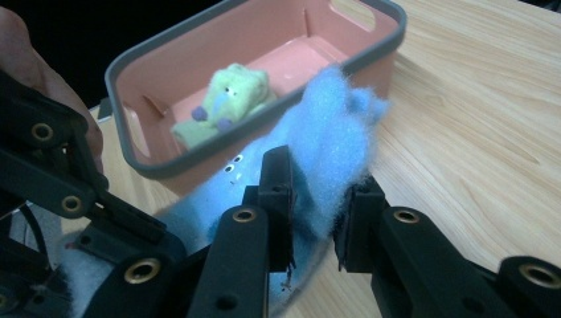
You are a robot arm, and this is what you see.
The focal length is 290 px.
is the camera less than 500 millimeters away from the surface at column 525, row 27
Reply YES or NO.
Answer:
YES
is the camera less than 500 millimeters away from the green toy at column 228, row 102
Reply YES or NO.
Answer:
YES
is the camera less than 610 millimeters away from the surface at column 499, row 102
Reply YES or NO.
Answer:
YES
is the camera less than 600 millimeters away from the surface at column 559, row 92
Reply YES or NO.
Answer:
YES
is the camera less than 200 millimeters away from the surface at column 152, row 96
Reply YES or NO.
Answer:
NO
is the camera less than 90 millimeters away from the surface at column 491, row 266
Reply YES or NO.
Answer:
NO
